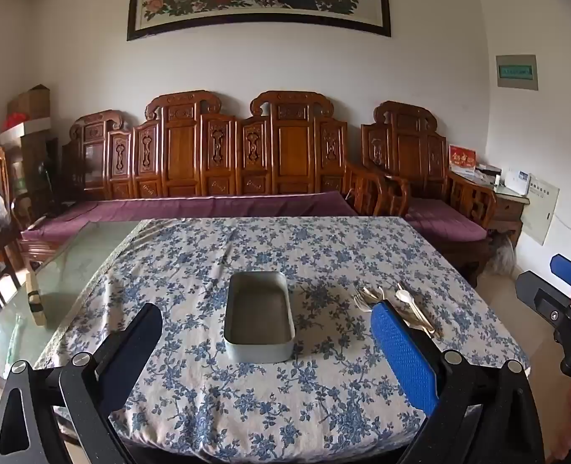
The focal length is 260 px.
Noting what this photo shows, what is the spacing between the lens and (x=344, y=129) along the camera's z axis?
1.519 metres

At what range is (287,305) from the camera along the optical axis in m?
0.516

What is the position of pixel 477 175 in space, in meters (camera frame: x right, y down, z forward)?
(1.491, -0.424, 1.551)

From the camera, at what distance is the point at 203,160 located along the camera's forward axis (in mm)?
1503

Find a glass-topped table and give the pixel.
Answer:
[70,269]

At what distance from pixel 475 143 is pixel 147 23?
8.607 ft

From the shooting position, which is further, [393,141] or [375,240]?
[393,141]

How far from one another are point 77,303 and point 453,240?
5.016 feet

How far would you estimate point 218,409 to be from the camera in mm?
318

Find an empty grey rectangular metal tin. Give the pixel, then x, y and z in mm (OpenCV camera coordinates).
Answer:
(259, 351), at (-41, 195, 390)

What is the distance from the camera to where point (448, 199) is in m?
1.588

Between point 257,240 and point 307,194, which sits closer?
point 257,240

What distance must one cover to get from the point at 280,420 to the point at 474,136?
2.289 meters

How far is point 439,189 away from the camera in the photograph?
1629mm

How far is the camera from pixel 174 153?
1478 mm

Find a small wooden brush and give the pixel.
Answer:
[36, 301]

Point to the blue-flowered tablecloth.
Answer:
(267, 416)

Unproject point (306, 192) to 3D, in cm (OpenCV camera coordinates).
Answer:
(13.2, -24.6, 159.6)

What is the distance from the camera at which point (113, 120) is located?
136.8cm

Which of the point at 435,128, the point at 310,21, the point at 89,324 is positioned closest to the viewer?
the point at 89,324

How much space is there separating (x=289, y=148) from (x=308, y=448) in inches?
59.10
